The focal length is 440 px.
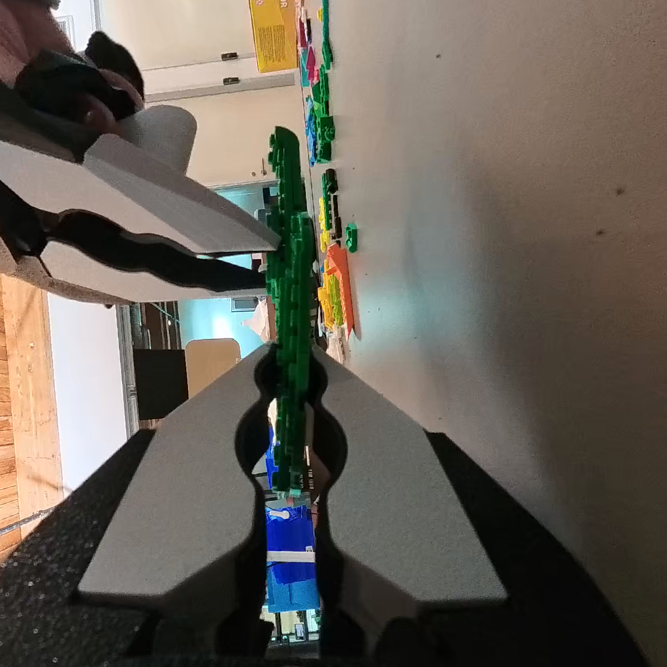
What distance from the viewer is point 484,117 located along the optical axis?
0.321 ft

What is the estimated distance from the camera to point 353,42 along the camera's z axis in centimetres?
24.1

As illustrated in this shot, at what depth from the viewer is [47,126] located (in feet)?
0.434

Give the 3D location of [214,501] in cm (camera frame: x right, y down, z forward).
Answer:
(-2.2, 3.1, 7.3)

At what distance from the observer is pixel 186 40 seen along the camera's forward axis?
4.576m

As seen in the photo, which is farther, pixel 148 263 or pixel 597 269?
pixel 148 263

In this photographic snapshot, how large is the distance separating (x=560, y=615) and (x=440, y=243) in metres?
0.092

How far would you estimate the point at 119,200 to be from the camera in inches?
5.56

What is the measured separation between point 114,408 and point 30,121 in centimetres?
431.2

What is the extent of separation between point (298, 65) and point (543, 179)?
0.751m

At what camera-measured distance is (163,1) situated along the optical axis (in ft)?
15.172

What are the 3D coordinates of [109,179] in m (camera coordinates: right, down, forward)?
(-0.071, -0.046, 0.137)

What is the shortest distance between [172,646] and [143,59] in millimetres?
5508

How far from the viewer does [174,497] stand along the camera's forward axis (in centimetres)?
7.3

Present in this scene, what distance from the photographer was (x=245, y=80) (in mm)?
4452

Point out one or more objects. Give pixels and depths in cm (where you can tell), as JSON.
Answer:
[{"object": "narrow stem", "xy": [290, 265]}, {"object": "grey table", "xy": [556, 208], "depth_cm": 7.5}]
